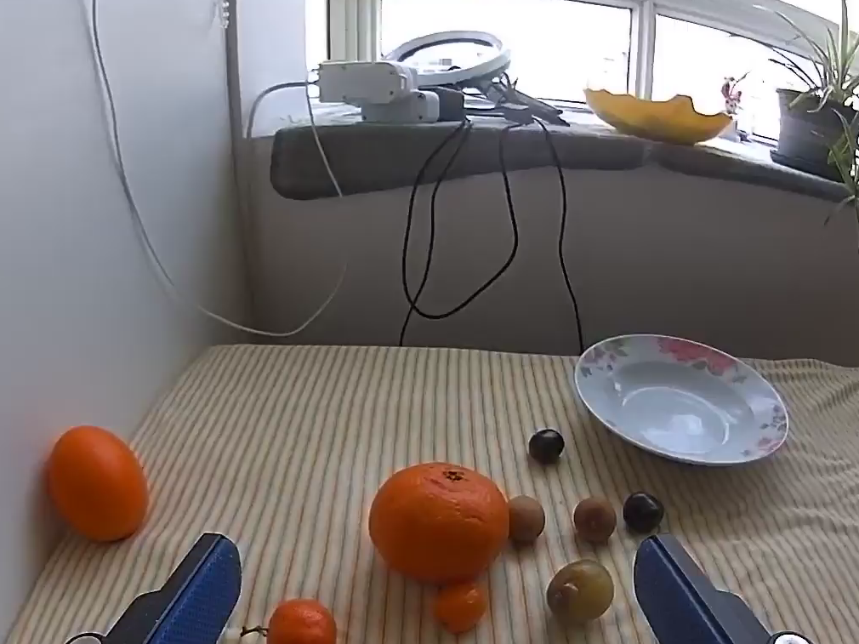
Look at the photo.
Hey, how wide's the large orange seen at [439, 520] in cm? Just the number.
7.1

Between the floral plate and the dark small fruit seen at [642, 512], which is further from where the shot was taken?
floral plate

What's the z-distance of the large orange seen at [439, 520] from the camera in cm? Just the number.
24.8

